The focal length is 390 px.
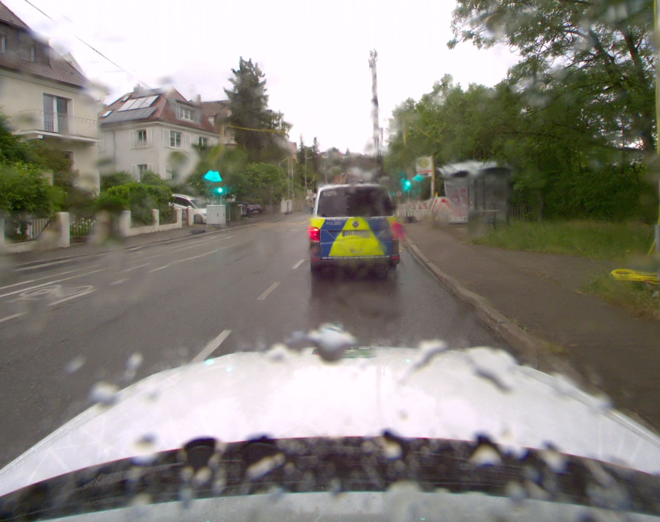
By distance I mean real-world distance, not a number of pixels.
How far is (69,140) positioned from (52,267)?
15.6 meters

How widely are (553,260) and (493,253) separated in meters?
1.58

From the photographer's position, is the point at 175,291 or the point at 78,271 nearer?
the point at 175,291

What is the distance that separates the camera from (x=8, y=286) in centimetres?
758

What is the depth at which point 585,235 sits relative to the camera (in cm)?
1048

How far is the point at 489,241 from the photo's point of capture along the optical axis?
460 inches

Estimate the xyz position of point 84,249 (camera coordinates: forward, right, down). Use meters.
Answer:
(13.46, -8.25, -0.44)

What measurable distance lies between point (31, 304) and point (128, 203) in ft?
42.9

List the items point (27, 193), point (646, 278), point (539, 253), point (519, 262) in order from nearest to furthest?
point (646, 278)
point (519, 262)
point (539, 253)
point (27, 193)

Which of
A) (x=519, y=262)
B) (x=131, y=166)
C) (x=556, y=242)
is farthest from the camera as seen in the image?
(x=131, y=166)

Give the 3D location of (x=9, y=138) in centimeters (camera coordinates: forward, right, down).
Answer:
(1385, -1158, -440)

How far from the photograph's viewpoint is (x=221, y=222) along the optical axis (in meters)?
22.4

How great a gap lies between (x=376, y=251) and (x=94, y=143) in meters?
21.7

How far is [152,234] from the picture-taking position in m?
18.5

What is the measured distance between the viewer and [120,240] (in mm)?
16588

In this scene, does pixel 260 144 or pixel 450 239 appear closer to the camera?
pixel 450 239

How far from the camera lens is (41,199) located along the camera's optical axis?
504 inches

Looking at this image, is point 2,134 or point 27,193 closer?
point 27,193

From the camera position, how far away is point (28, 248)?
12.5 meters

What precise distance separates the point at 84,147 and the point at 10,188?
1278 cm

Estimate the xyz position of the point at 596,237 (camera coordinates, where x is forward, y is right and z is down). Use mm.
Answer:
(10382, 7147, -653)

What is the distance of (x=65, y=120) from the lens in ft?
71.0

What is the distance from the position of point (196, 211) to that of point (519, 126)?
20628mm
